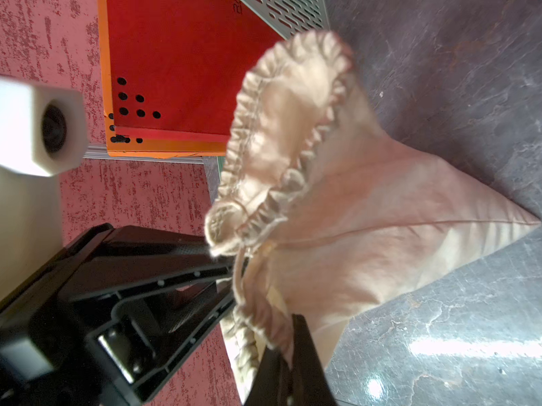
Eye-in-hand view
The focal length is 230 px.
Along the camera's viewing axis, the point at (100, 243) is 12.4 cm out.
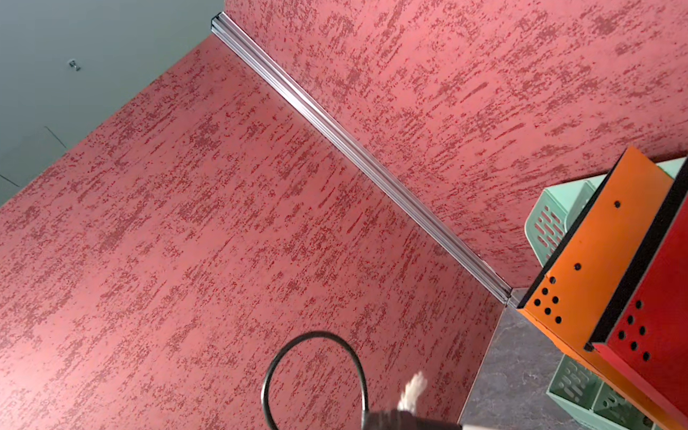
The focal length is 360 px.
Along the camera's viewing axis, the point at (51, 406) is 61.7 cm out.
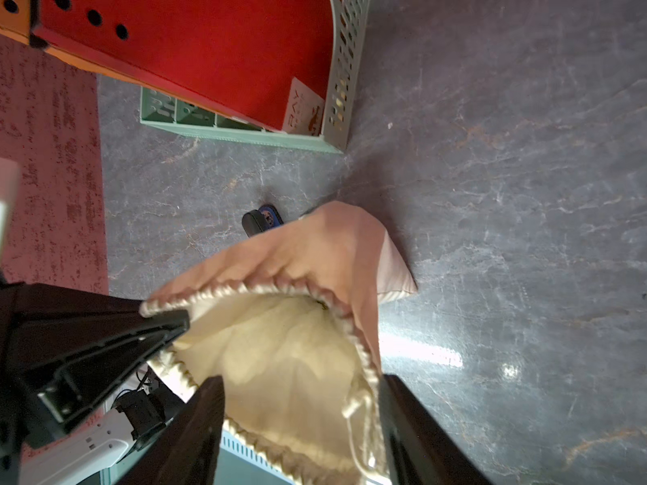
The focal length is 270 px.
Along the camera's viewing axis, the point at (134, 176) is 55.7 cm out.
